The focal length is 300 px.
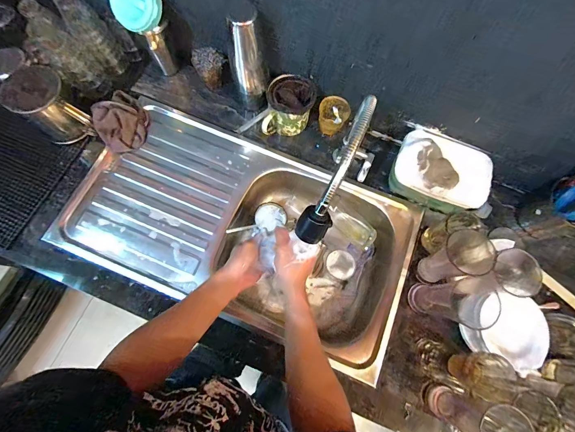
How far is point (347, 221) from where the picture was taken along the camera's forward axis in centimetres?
73.7

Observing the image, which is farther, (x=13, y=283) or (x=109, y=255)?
(x=13, y=283)

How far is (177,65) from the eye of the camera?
0.769m

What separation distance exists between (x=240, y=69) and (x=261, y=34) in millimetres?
82

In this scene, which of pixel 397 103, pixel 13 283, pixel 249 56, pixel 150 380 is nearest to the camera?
pixel 150 380

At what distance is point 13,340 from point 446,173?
1.607 m

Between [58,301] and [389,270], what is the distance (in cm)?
141.6

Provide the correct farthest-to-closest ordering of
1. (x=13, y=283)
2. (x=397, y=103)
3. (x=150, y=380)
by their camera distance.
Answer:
(x=13, y=283)
(x=397, y=103)
(x=150, y=380)

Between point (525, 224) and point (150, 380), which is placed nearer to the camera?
point (150, 380)

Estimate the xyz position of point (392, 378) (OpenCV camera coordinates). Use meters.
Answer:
(0.208, 0.320, 0.592)

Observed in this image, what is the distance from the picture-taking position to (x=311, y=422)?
0.400 m

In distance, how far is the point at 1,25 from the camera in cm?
63.4

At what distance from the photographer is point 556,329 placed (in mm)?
623

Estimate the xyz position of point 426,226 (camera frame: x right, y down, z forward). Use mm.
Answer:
(316, 23, 678)

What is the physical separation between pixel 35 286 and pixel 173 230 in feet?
3.152

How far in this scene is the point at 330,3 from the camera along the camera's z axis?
58.9cm

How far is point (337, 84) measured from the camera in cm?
67.8

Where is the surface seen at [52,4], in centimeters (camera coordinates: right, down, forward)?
(-44.6, -40.2, 55.6)

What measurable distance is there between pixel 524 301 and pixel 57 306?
5.470ft

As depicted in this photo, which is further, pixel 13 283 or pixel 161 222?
pixel 13 283

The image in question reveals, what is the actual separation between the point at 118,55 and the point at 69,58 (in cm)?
12.9

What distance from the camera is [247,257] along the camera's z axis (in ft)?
1.813

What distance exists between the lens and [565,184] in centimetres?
61.5
